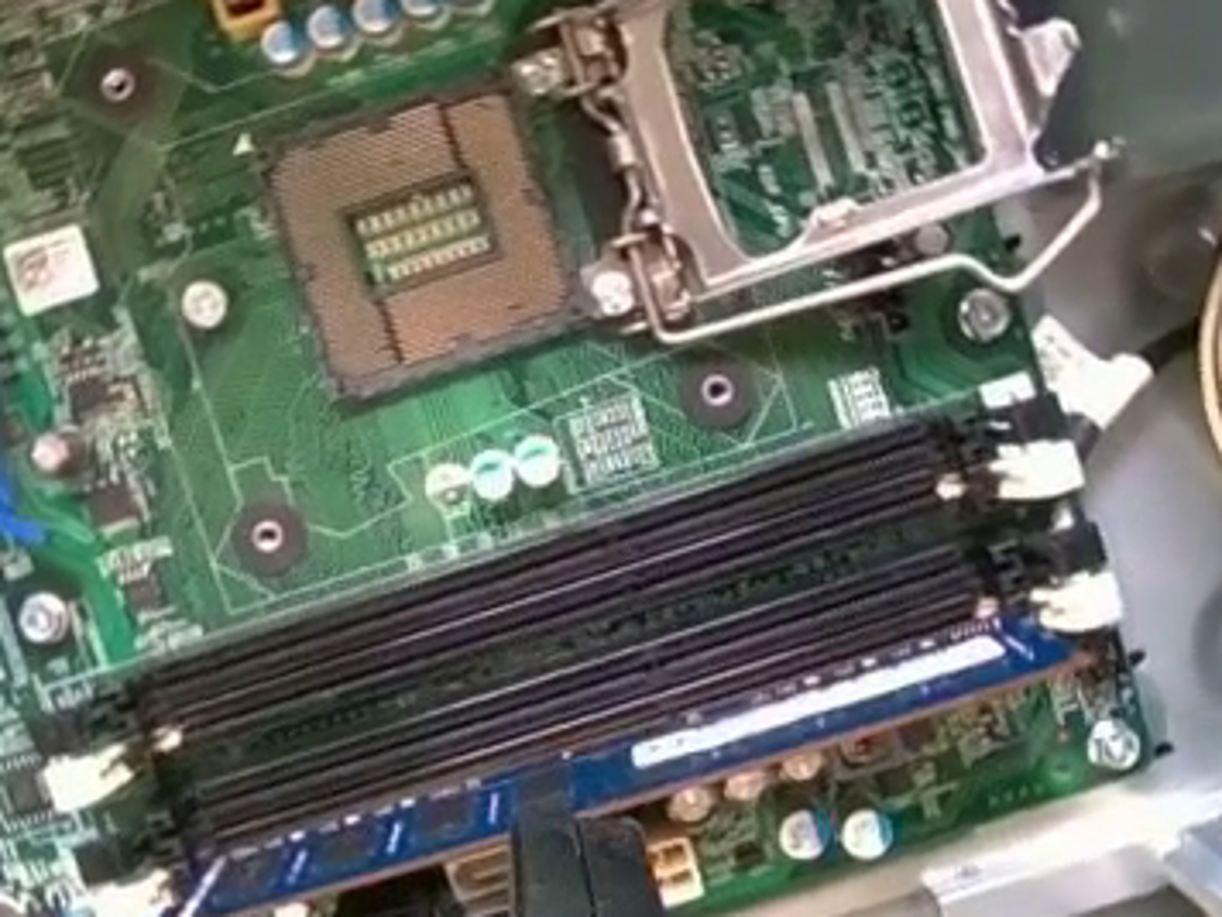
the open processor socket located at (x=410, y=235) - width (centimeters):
4.1
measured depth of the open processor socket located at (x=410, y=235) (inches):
8.4
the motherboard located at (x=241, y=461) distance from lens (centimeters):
21.7
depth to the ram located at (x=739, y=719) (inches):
7.7
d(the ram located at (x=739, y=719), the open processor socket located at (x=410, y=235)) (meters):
0.089
